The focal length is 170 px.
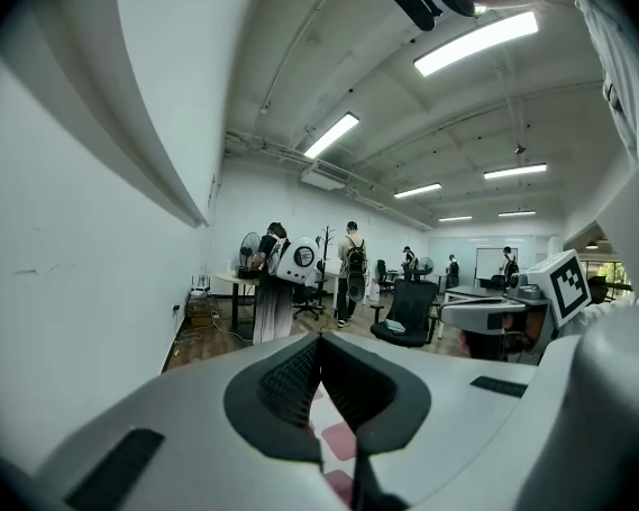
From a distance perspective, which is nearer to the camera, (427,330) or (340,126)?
(427,330)

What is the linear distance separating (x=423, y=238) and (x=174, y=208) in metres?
7.301

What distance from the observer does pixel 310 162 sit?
10.962ft

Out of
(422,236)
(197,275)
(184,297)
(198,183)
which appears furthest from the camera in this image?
(422,236)

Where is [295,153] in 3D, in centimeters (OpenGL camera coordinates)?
(-48.3, 211.8, -316.4)

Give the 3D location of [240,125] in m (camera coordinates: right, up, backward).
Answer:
(-1.263, 2.100, -2.168)

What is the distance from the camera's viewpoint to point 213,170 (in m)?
2.099

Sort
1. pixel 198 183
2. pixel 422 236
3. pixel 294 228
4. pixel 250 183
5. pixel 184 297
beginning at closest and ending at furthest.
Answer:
pixel 198 183, pixel 184 297, pixel 250 183, pixel 294 228, pixel 422 236

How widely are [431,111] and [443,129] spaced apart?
447mm

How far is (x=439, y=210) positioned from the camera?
18.068 ft

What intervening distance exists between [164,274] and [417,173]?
5380 mm

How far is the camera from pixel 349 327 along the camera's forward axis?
2529 mm

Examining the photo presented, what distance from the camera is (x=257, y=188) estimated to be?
3386 millimetres

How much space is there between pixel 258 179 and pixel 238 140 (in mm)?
978

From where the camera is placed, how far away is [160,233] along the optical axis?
3.072 feet

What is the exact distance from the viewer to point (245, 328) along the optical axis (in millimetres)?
2078

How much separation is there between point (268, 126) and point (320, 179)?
1554mm

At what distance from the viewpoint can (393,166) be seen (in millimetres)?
3835

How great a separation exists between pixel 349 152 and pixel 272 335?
355.5 centimetres

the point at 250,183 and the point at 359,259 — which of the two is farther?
the point at 250,183

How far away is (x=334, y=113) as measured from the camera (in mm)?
2233

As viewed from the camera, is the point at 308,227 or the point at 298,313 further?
the point at 308,227

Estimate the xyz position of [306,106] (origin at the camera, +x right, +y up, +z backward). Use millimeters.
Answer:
(-189, 2187, -1985)
